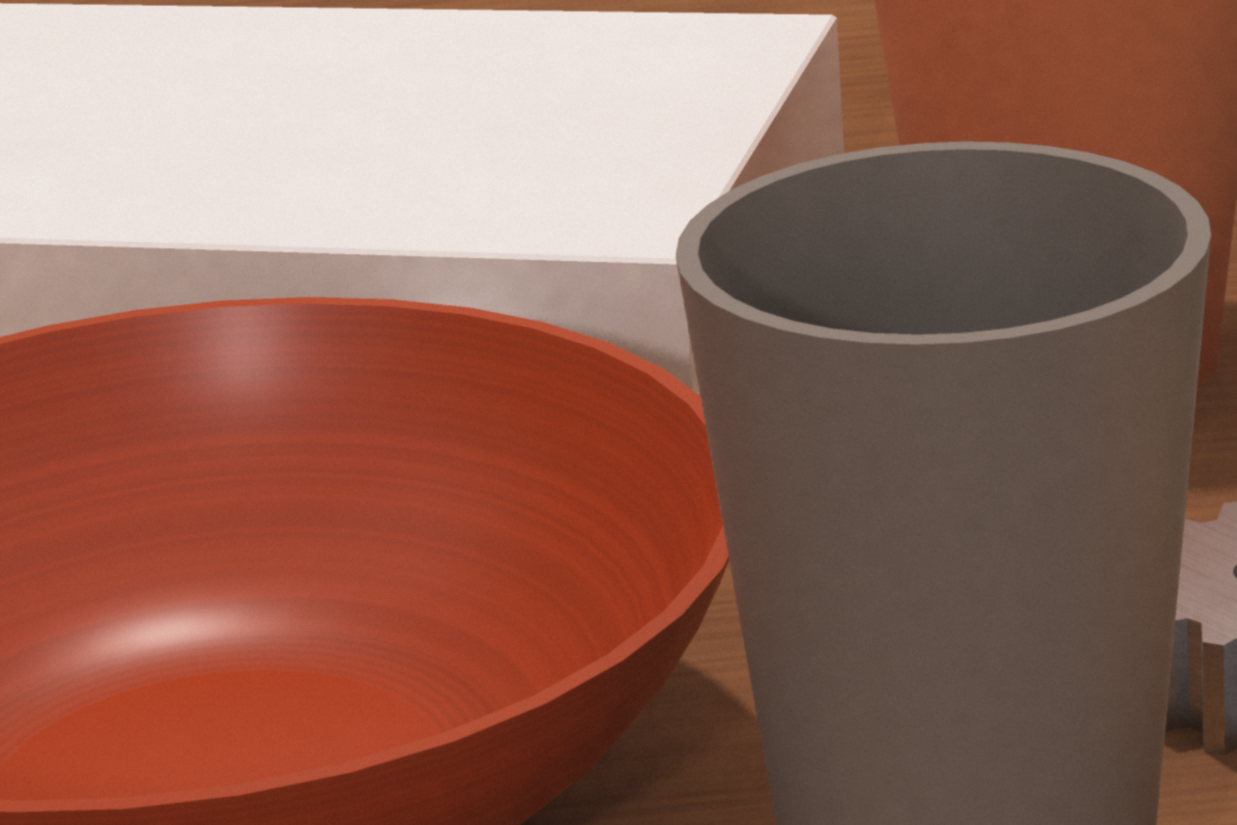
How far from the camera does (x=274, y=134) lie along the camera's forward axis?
77.2 cm

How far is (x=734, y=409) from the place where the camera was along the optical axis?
1.650 feet

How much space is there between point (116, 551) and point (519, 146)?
138 mm

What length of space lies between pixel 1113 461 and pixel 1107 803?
0.05 metres

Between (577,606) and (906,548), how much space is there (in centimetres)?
13.9

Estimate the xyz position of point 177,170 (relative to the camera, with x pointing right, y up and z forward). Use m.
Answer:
(-0.087, 0.048, 0.757)

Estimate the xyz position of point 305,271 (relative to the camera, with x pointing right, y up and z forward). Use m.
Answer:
(-0.058, 0.026, 0.717)

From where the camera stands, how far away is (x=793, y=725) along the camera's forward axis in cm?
52.3

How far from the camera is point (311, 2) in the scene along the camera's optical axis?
3.223ft

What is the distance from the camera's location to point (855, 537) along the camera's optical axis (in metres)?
0.50

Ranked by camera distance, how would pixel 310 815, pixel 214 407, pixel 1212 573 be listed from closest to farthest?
pixel 310 815, pixel 1212 573, pixel 214 407

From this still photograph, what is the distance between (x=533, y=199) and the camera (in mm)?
729

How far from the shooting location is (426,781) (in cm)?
52.7

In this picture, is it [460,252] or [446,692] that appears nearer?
[446,692]

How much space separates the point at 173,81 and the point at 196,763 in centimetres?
22.8

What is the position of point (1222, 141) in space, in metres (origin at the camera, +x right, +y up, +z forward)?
(0.110, 0.049, 0.705)

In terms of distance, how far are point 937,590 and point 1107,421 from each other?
31mm

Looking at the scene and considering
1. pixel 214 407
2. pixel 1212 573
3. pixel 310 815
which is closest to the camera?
pixel 310 815

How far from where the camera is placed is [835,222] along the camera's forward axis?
1.778ft

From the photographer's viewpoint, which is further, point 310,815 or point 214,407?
point 214,407

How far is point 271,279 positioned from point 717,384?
22.9 centimetres

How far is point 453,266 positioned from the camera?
0.71 meters

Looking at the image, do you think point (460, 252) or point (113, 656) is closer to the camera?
point (113, 656)
